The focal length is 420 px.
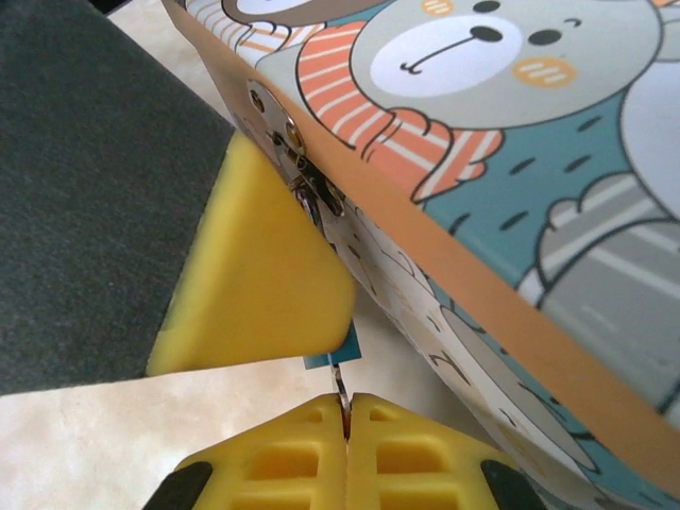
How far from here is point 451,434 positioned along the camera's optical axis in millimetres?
72

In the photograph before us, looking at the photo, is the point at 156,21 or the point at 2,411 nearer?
the point at 2,411

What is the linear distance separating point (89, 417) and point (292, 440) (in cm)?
12.1

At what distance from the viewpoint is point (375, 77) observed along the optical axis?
0.07 m

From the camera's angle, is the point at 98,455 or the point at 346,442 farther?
the point at 98,455

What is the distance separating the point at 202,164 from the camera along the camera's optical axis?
0.187ft

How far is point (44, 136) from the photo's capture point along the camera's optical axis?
0.163ft

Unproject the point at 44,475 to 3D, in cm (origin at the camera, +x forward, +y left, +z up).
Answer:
(14.6, 10.5, -7.6)

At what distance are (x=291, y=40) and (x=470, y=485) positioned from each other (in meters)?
0.08

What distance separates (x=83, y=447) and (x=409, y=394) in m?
0.12

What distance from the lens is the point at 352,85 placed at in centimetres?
6.5

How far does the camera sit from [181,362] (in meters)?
0.06

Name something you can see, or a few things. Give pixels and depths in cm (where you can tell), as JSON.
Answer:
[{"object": "orange-and-teal bear-print tin", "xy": [510, 181], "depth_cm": 4.9}, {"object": "key", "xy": [340, 391]}]

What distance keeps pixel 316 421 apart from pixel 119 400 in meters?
0.11

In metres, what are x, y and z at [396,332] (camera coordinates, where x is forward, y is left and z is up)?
(0.132, -0.018, -0.023)

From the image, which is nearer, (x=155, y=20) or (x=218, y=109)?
(x=218, y=109)

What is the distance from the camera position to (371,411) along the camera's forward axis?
8.2cm

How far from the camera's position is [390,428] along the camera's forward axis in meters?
0.07
